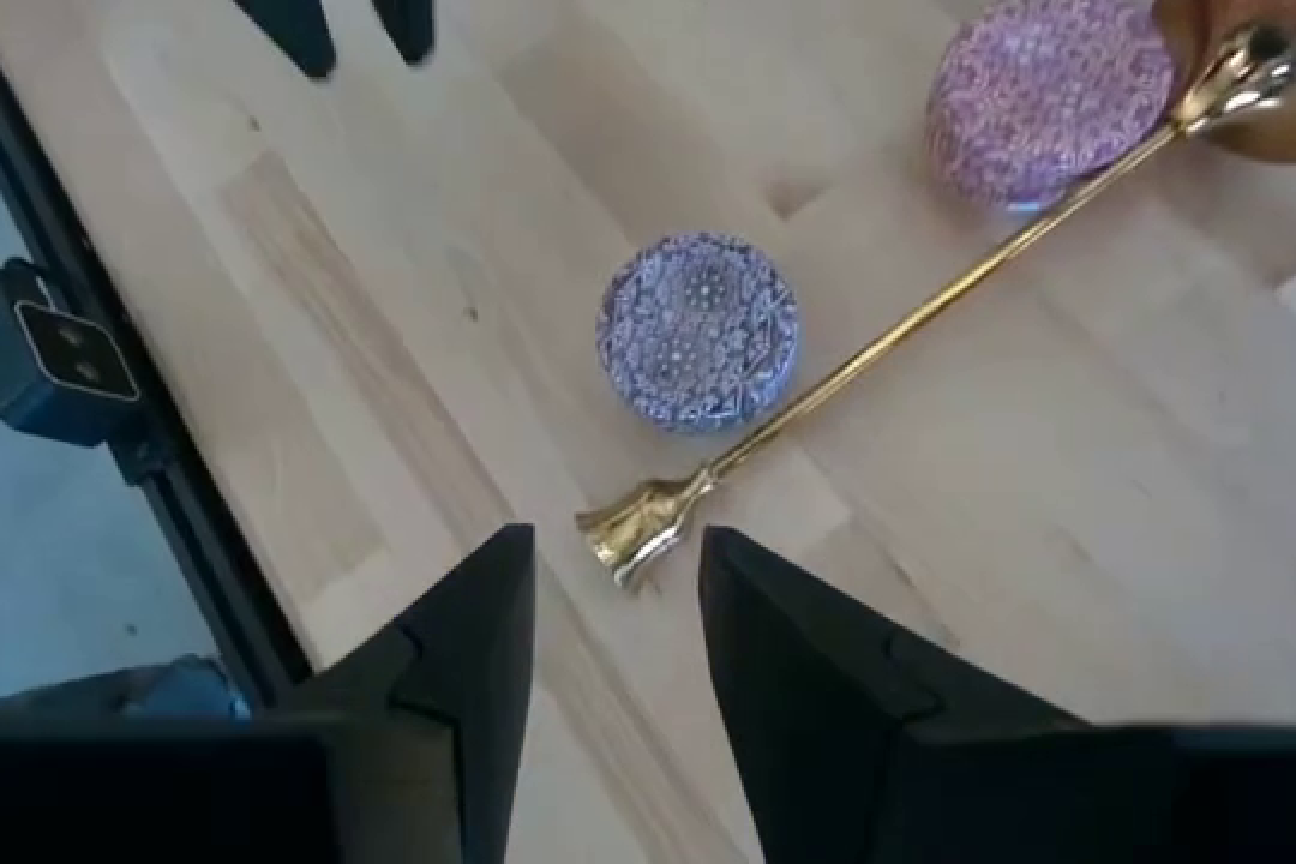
range to the small round bowl near (697, 310) (cm) = 24.3
the small round bowl near (697, 310) est. width (cm) = 6.1
Euclidean the gold holder near (634, 529)–the small round bowl near (697, 310) (cm) = 7.1
